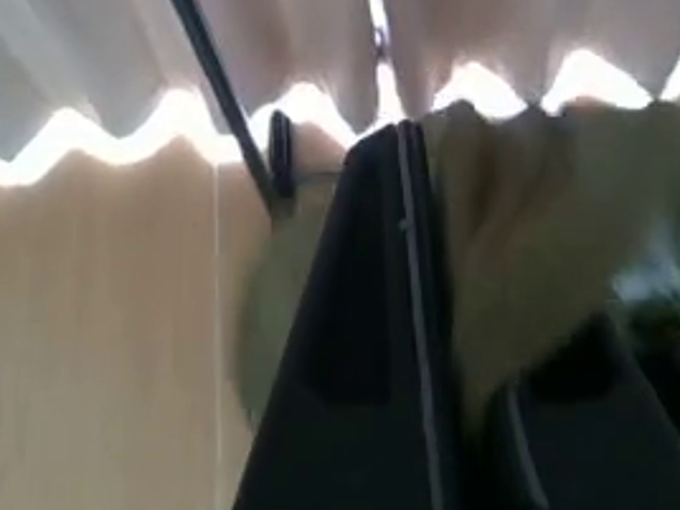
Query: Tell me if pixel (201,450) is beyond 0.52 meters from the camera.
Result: Yes
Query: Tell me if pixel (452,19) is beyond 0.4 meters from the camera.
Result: Yes
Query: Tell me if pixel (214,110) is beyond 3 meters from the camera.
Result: No
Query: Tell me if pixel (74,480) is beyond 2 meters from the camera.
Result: No
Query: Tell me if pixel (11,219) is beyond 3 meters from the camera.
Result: No
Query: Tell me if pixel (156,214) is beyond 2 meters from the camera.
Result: No
